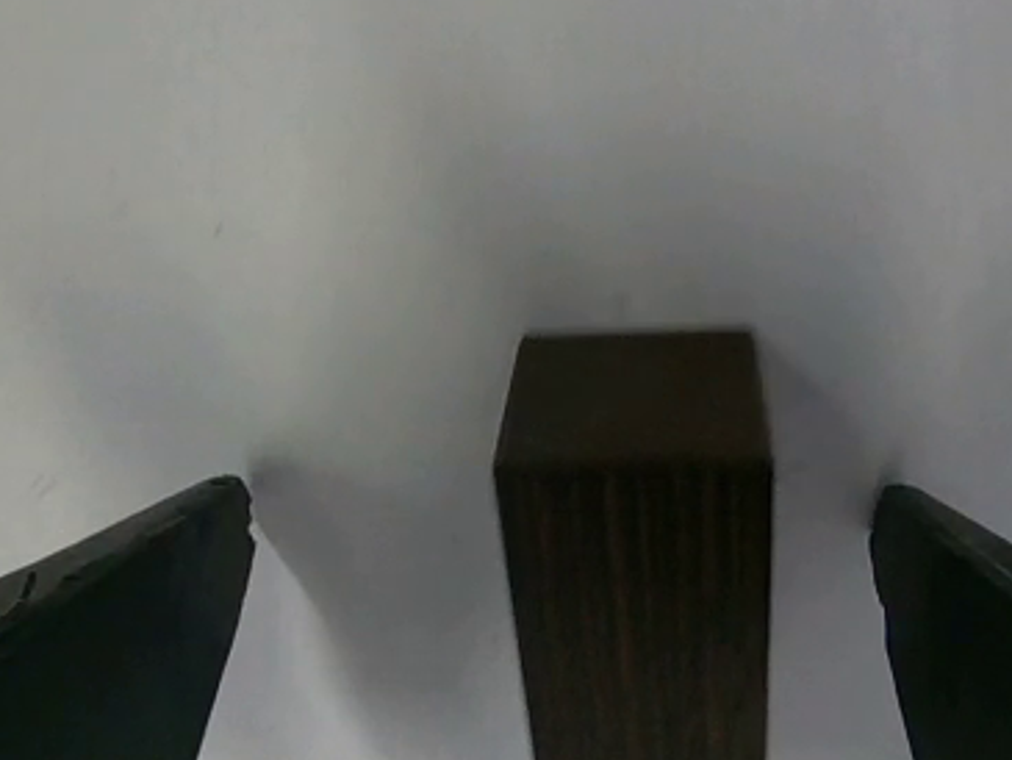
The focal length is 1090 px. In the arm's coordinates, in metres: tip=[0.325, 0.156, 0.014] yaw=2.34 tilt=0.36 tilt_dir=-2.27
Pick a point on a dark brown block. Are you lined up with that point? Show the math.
Dark brown block: at (633, 572)
Where the gripper would land: (557, 507)
Error right in the image ≈ 0.010 m
Error up in the image ≈ 0.012 m (as if seen from straight overhead; perspective puts the point's pixel below the landing spot)
Image right, in the arm's axes = (cos(yaw), sin(yaw)) = (cos(2.34), sin(2.34)) = (-0.696, 0.718)
Image up, in the arm's axes = (-sin(yaw), cos(yaw)) = (-0.718, -0.696)
Move = error right · image right + error up · image up = 0.010 · (-0.696, 0.718) + 0.012 · (-0.718, -0.696) = (-0.016, -0.001) m
Goal = tip + move = (0.325, 0.156) + (-0.016, -0.001) = (0.309, 0.155) m
Length of the move = √((-0.016)² + (-0.001)²) = 0.016 m
Lined up (within 0.02 m)? 0.016 < 0.02, so yes
